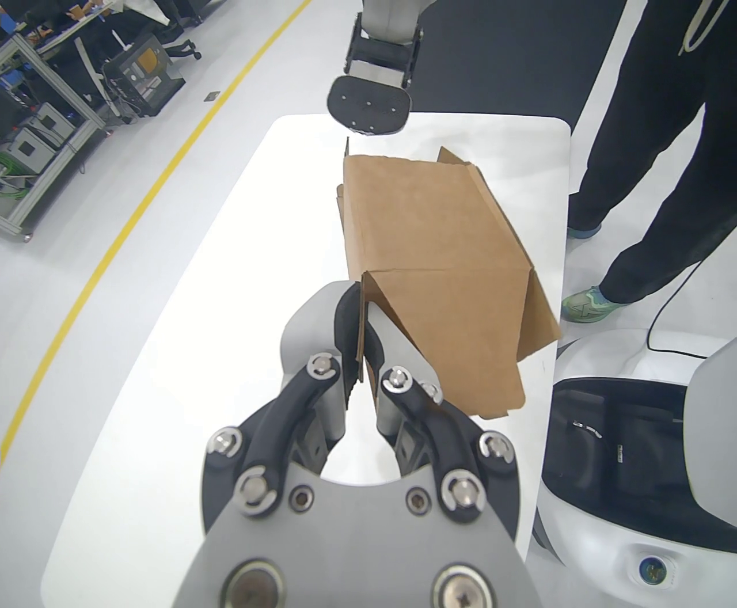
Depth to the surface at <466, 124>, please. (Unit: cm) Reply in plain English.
48.5 cm or so.
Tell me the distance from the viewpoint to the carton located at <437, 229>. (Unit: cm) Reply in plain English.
13.4 cm from the camera.
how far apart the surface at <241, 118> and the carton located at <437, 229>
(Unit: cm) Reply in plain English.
It comes to 231.6 cm.
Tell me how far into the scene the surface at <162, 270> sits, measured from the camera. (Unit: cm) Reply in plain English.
Looks like 144.1 cm.
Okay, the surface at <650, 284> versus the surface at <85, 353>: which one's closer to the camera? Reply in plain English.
It's the surface at <650, 284>.
